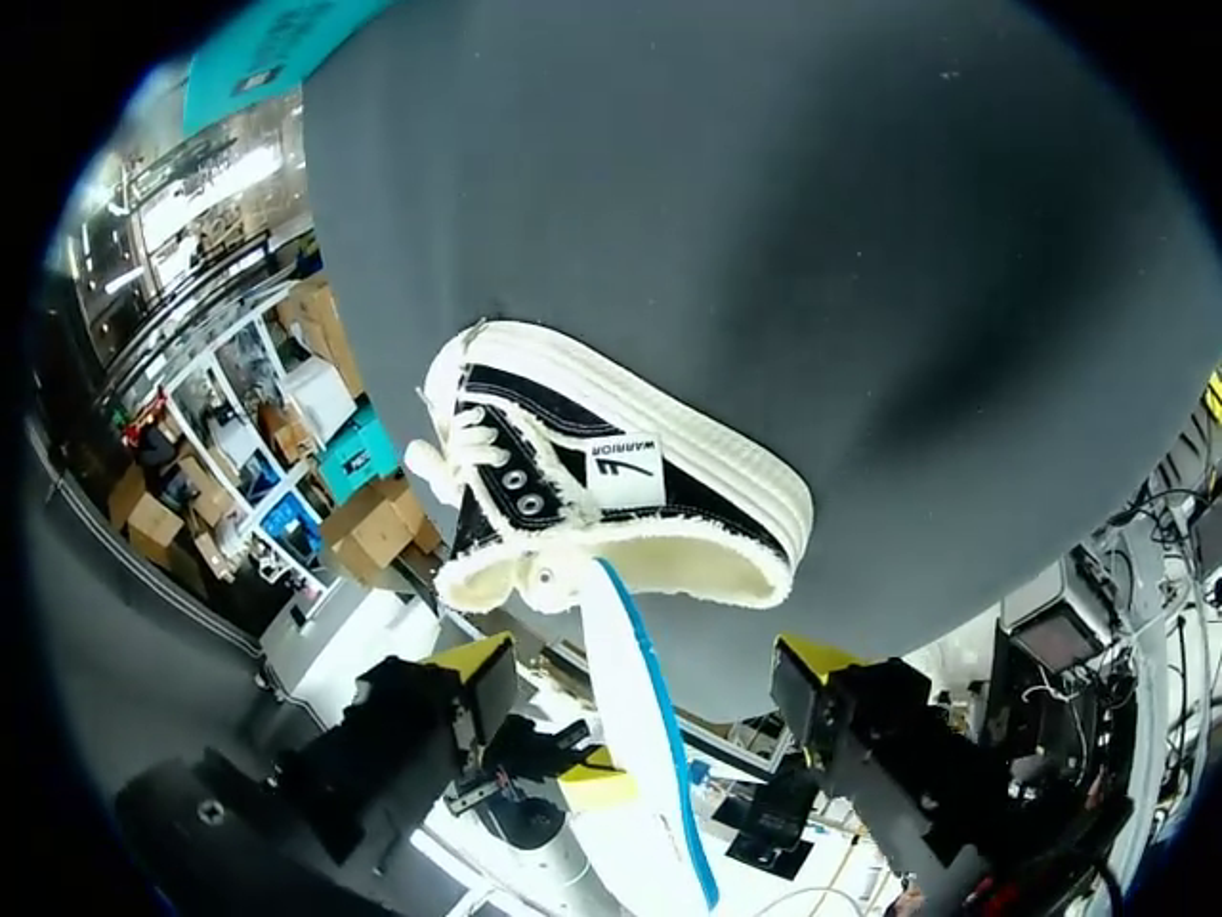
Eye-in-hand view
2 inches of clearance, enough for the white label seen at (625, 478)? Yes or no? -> yes
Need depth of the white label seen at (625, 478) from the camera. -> 6.8 inches
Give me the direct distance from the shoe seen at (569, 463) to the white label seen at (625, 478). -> 1.2 inches
